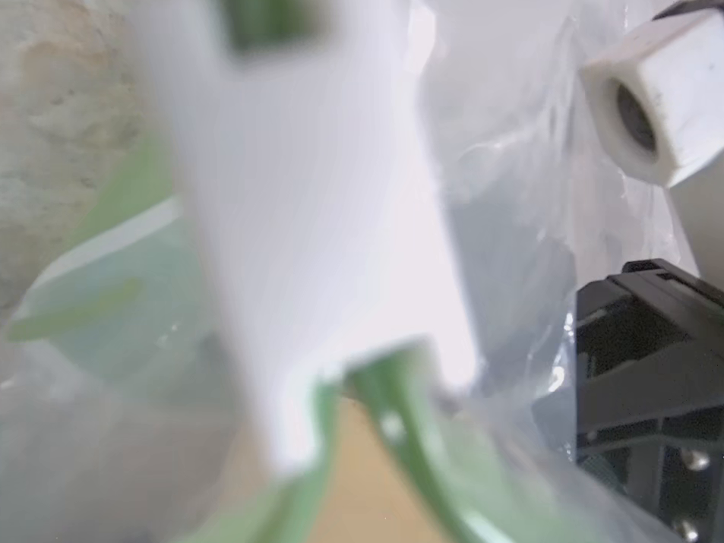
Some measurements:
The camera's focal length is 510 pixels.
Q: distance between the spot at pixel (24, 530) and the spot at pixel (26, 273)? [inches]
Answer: 1.5 inches.
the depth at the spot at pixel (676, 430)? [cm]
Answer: 11.2 centimeters.
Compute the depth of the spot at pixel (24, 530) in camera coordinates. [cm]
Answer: 8.2 centimeters.
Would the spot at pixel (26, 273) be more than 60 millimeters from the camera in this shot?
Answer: Yes.
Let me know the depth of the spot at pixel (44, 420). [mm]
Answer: 85 millimeters.
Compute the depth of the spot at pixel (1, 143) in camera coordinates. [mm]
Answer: 84 millimeters.
